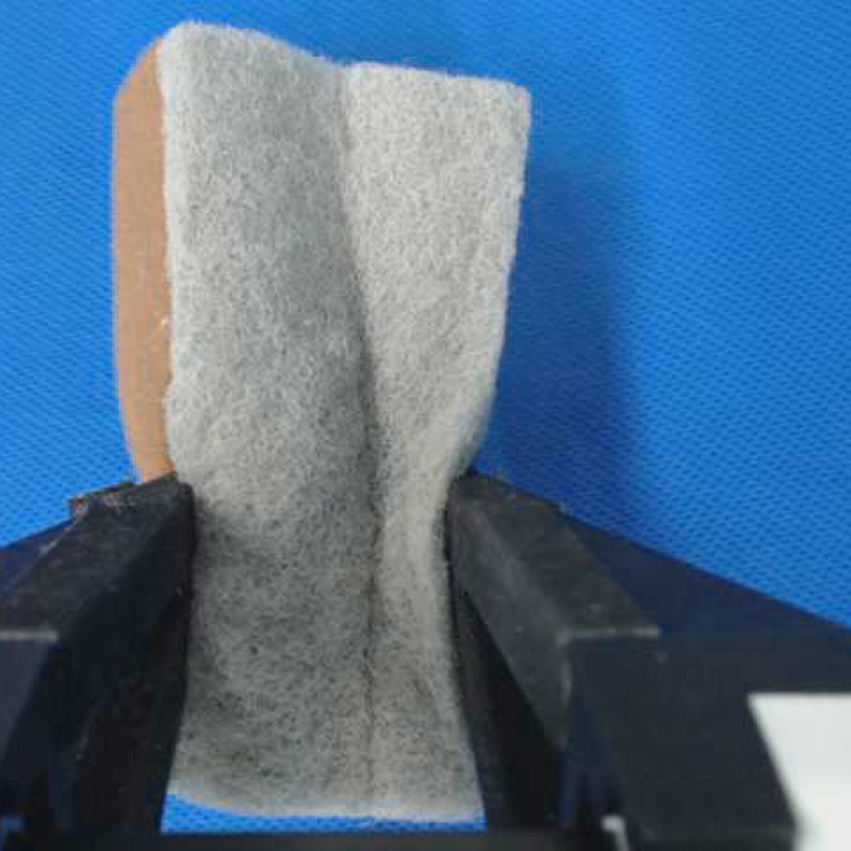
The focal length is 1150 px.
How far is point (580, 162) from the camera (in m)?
0.190
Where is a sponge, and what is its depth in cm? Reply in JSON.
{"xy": [335, 211], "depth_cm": 14.1}
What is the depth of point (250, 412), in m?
0.134
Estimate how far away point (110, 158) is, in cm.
19.5
